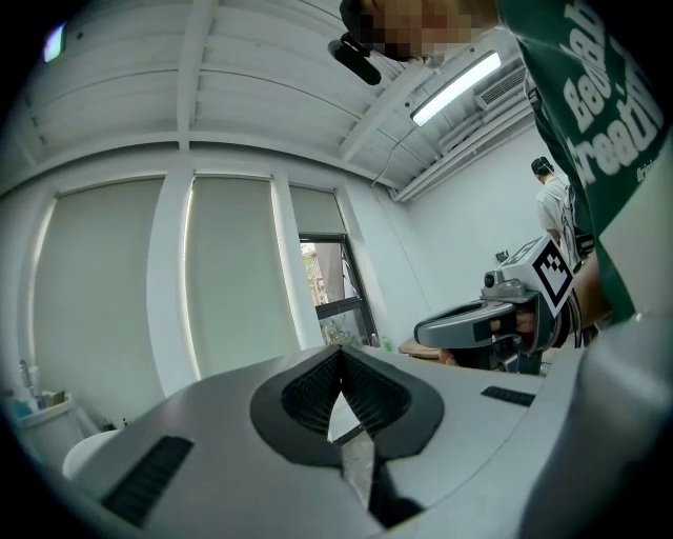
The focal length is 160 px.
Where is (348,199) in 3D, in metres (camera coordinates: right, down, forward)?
(0.128, -0.823, 1.749)

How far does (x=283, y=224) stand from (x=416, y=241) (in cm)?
199.9

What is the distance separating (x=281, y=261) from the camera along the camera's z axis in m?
1.273

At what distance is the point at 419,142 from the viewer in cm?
164.2

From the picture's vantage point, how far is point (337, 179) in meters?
1.754

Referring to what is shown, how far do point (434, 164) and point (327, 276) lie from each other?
2150 millimetres

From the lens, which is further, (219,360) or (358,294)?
(358,294)

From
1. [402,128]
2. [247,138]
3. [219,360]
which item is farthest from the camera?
[402,128]

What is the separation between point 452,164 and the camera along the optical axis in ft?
5.380

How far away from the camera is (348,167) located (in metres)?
1.725

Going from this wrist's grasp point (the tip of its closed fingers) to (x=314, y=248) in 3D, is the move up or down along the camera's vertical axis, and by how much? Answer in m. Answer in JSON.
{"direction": "up", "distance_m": 0.284}

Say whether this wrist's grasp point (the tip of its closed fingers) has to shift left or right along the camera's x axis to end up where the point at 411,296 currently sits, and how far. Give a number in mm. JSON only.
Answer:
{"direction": "right", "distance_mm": 878}

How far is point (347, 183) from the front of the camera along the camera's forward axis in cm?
181.9

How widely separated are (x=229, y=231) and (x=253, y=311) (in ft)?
2.185

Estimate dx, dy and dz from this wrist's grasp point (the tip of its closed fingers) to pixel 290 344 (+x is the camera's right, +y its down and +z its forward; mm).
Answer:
(-361, 511, 996)

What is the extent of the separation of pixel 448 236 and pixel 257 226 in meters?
2.467

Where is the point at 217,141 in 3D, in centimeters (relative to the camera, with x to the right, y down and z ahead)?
(-105.0, -112.4, 95.2)

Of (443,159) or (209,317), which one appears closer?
(209,317)

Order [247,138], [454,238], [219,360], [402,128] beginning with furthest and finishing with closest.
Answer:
[454,238] > [402,128] > [247,138] > [219,360]

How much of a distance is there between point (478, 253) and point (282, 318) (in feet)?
8.196

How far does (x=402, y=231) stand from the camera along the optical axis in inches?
84.49

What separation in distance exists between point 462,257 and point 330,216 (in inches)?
75.27

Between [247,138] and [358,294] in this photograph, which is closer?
[247,138]

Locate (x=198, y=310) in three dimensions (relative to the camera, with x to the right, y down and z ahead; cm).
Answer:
(-92.8, 26.6, 84.0)

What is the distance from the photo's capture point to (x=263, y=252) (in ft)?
3.989

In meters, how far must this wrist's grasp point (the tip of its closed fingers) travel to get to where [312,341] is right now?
1.034

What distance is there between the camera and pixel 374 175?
1.947 meters
